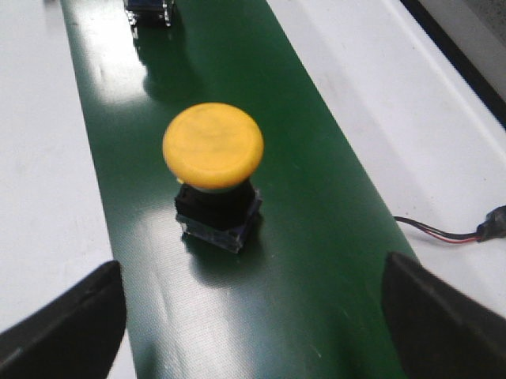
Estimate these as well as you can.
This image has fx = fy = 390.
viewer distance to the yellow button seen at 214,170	135 millimeters
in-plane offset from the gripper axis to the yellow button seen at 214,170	Left: 16 millimeters and up: 27 millimeters
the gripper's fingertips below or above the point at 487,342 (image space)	Above
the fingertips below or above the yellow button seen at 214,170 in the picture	Below
